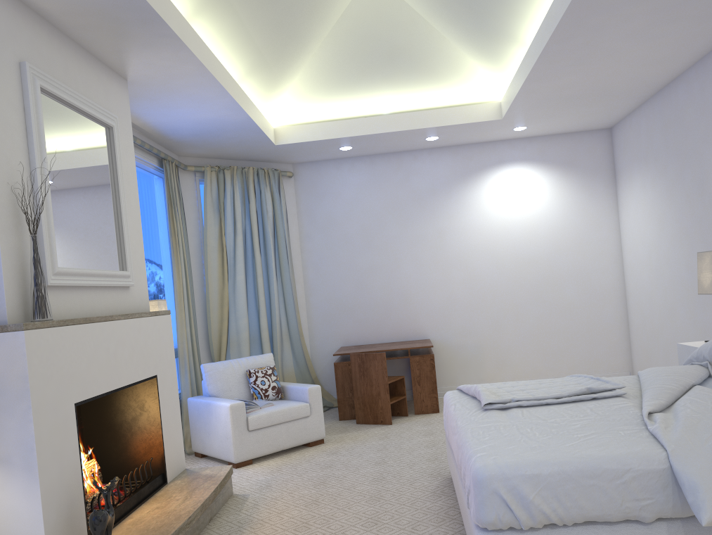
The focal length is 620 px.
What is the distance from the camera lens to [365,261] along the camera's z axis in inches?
249

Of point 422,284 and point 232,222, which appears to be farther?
point 422,284

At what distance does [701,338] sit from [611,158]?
7.34 feet

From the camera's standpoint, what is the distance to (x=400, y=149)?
6.24 metres

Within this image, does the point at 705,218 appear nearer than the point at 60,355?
No

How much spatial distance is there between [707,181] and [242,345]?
398 centimetres

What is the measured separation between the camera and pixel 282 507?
335cm

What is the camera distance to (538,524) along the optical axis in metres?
2.03

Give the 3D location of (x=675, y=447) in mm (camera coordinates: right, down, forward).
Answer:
(1066, 598, 2046)

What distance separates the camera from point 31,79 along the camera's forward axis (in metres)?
2.68

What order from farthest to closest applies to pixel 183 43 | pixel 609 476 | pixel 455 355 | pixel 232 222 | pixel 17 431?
pixel 455 355
pixel 232 222
pixel 183 43
pixel 17 431
pixel 609 476

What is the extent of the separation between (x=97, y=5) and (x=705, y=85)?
383 centimetres

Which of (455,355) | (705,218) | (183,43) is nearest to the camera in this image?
(183,43)

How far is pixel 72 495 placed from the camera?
2.47 metres

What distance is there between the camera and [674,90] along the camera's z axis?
477cm

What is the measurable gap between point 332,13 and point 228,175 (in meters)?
1.83

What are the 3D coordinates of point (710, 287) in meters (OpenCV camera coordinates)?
(2.21, 0.13, 3.89)

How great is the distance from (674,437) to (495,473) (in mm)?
635

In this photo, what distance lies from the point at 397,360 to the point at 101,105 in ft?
12.6

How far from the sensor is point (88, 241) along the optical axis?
3.03 metres

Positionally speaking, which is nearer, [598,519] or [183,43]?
[598,519]

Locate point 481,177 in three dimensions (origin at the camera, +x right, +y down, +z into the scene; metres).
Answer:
(1.25, -0.89, 6.27)

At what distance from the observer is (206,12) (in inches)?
144
